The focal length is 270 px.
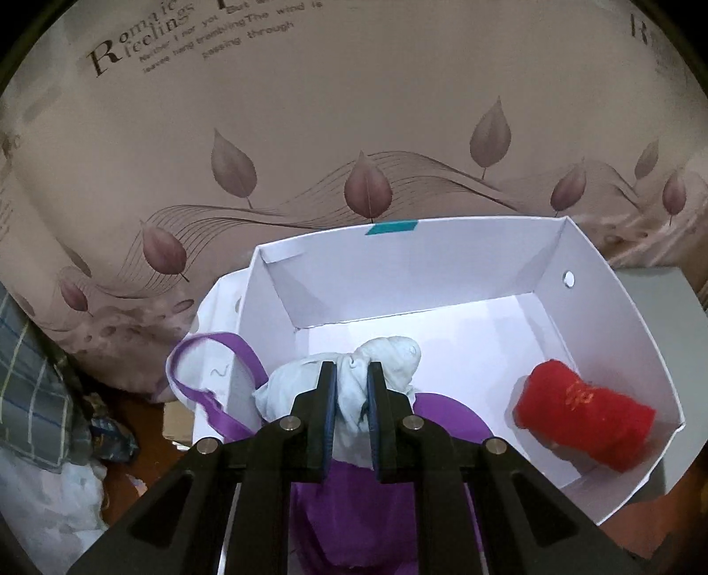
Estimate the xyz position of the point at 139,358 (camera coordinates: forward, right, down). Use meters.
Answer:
(0.469, -0.483, 0.129)

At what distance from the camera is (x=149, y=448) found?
622 millimetres

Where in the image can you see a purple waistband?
(208, 350)

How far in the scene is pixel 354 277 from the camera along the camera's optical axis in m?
0.239

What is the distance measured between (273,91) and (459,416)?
30.5 centimetres

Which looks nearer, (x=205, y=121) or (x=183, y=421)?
(x=205, y=121)

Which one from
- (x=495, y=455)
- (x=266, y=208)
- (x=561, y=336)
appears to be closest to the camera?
(x=495, y=455)

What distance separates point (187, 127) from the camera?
0.205 meters

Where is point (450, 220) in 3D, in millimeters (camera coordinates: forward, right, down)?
(201, 78, -64)

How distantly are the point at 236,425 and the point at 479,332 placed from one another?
9.49 inches

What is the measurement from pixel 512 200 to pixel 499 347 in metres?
0.215

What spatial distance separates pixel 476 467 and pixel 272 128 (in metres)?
0.305

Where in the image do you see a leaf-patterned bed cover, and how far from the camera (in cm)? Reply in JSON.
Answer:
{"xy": [354, 133], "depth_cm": 24.6}

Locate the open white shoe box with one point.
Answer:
(620, 319)

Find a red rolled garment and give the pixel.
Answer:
(584,420)

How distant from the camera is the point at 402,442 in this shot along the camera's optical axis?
0.075 m

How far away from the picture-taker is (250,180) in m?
0.279

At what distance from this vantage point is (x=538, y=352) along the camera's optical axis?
238 millimetres

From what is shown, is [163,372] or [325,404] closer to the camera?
[325,404]

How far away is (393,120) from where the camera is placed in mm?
234

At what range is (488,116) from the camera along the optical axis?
21.8 centimetres
